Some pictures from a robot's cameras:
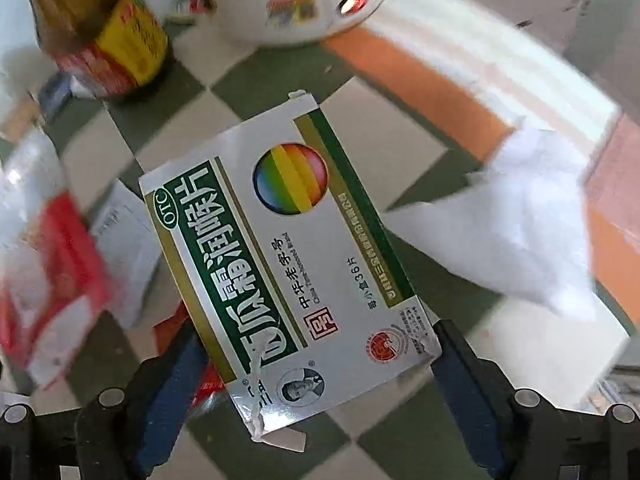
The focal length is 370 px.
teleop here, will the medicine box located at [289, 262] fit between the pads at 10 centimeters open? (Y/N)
Y

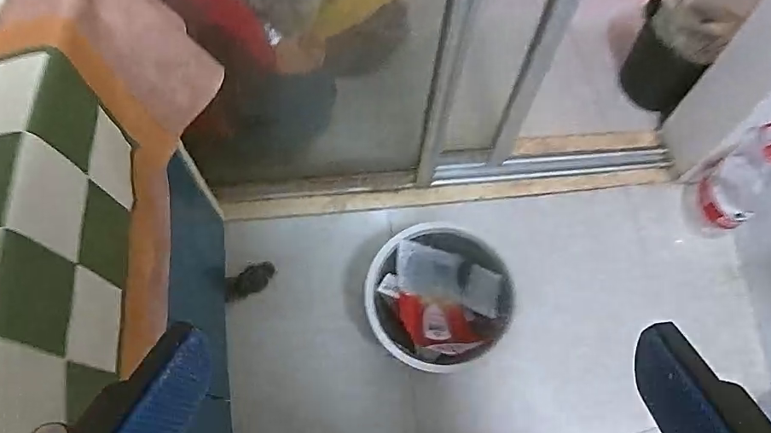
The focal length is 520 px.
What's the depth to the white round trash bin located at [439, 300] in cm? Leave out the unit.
82.7

